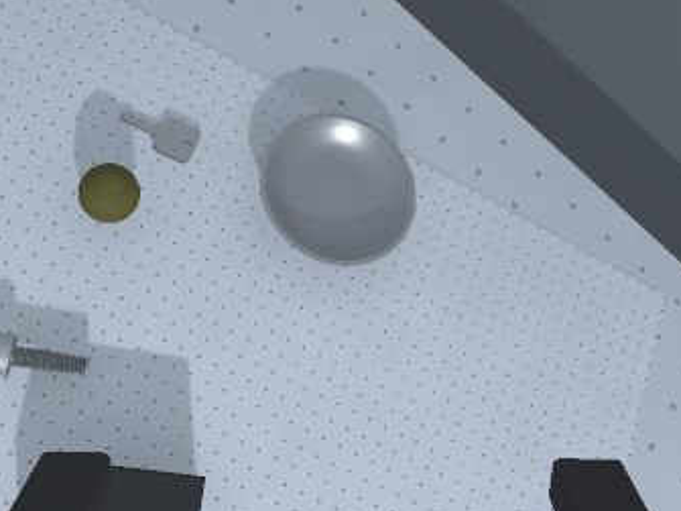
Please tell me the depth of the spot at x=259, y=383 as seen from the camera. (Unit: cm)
39.0 cm
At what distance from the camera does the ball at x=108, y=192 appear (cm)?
36.4 cm
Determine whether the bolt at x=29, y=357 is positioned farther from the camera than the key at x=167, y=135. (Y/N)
N
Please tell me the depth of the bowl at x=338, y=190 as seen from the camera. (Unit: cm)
43.0 cm
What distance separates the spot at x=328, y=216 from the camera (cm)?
42.3 cm
